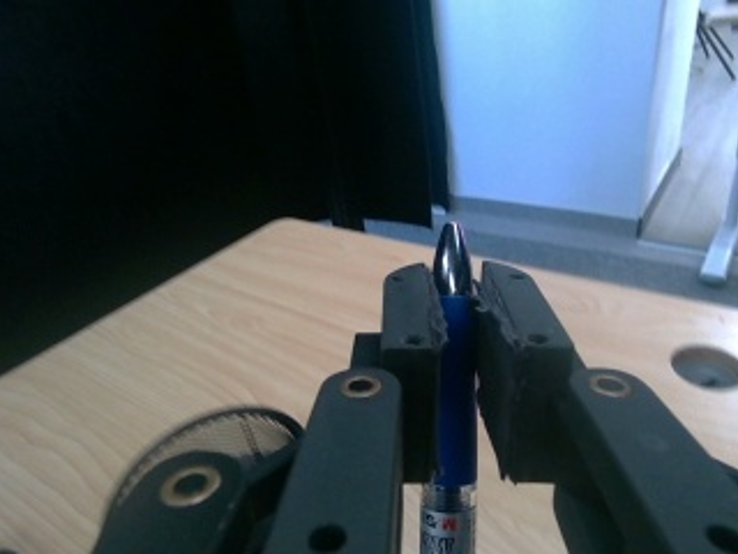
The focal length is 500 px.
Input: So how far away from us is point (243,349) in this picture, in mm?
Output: I'd estimate 479 mm.
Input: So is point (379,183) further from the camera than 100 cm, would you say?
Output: Yep
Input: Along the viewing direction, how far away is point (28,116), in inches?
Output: 43.2 in or so.
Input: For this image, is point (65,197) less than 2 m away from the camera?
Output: Yep
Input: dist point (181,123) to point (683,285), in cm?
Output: approx 150.2 cm
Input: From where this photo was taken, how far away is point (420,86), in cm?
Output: The camera is 145.7 cm from point (420,86).
